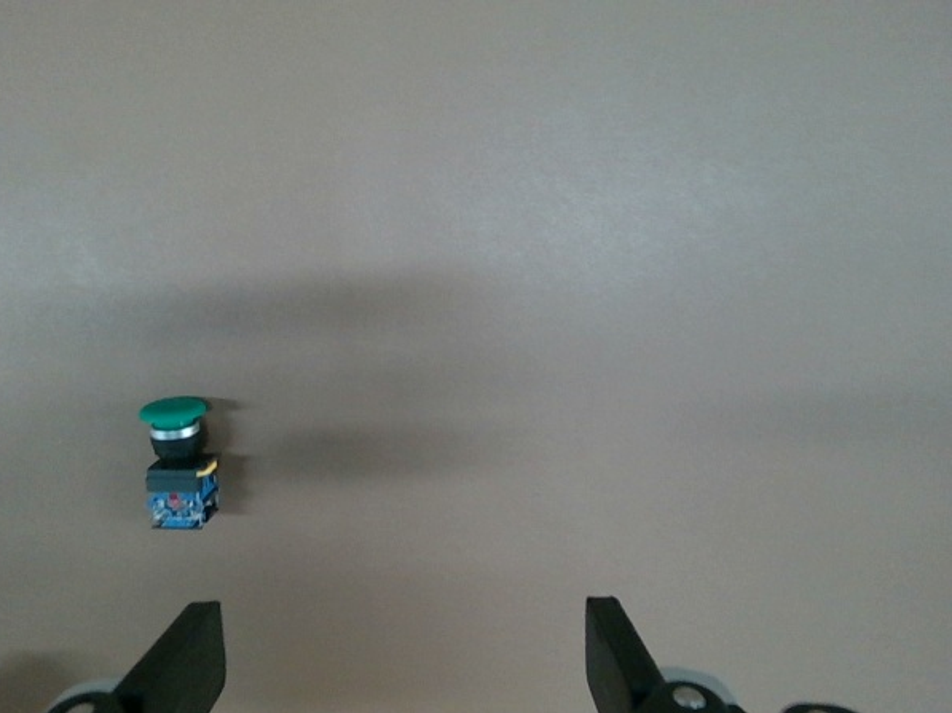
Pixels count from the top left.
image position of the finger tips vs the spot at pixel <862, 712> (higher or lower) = higher
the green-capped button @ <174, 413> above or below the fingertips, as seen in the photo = above
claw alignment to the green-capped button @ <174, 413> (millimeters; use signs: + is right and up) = [-149, 19]
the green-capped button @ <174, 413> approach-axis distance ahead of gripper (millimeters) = 210
